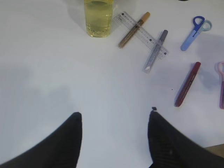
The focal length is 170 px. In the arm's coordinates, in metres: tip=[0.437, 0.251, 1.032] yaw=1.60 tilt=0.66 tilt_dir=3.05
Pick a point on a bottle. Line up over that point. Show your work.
Bottle: pixel (98, 18)
Spot straight below the gripper: (101, 127)
Offset right in the image ≈ -0.014 m
Offset up in the image ≈ 0.225 m
Image right, in the arm's axes = (cos(yaw), sin(yaw)) = (cos(1.60), sin(1.60)) = (-0.029, 1.000)
Image up, in the arm's axes = (-sin(yaw), cos(yaw)) = (-1.000, -0.029)
Move = offset right × image right + offset up × image up = -0.014 × (-0.029, 1.000) + 0.225 × (-1.000, -0.029) = (-0.225, -0.021) m
Goal = tip + move = (0.437, 0.251) + (-0.225, -0.021) = (0.212, 0.230) m
Distance to move = √((-0.225)² + (-0.021)²) = 0.226 m
Already lined up (within 0.02 m)? 0.226 ≥ 0.02, so no
